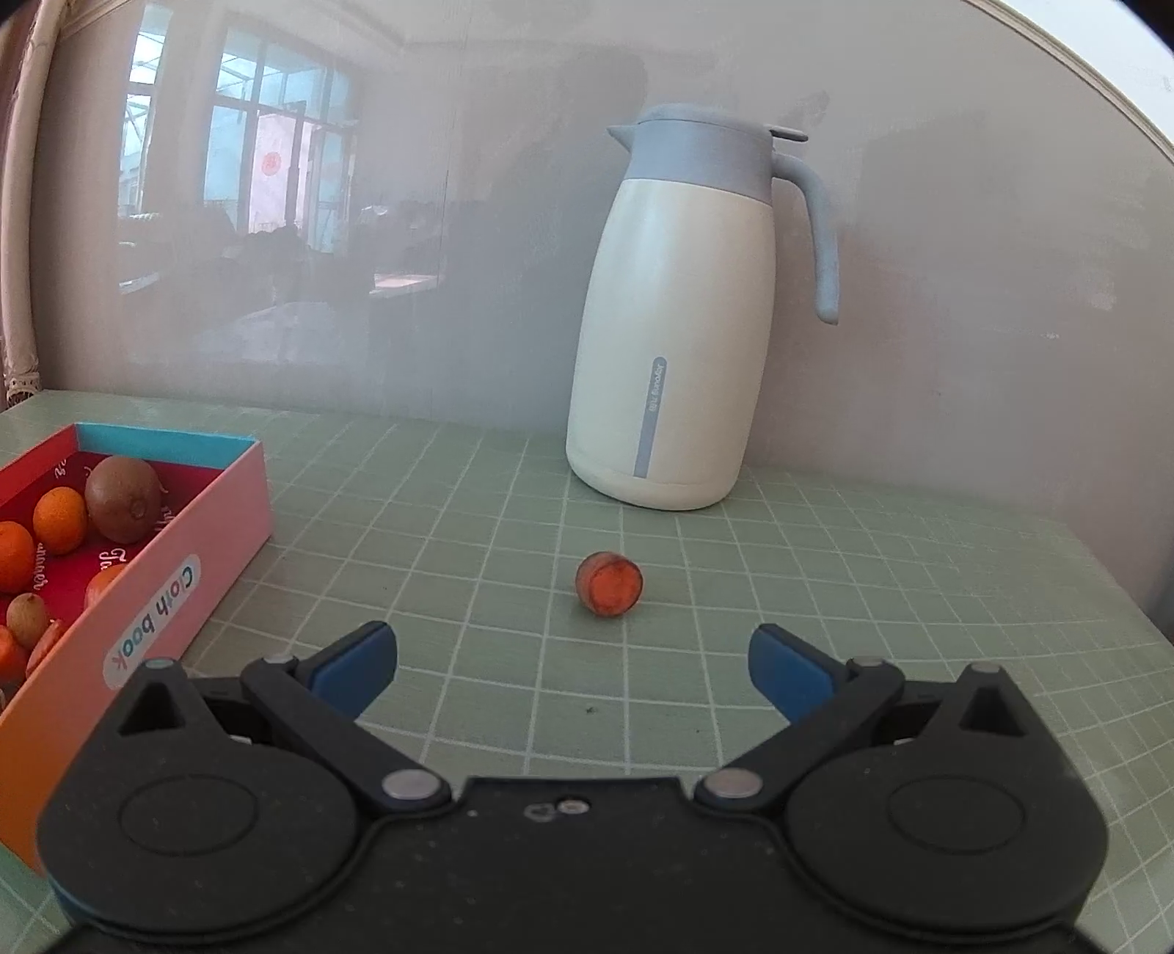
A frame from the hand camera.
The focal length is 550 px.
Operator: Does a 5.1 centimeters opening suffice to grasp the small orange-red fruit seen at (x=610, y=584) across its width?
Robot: yep
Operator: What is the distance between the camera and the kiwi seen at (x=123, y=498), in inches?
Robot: 8.9 inches
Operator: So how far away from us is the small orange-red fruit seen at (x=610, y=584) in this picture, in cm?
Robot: 25.0 centimeters
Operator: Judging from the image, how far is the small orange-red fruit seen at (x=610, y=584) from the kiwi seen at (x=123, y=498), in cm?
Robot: 27.0 centimeters
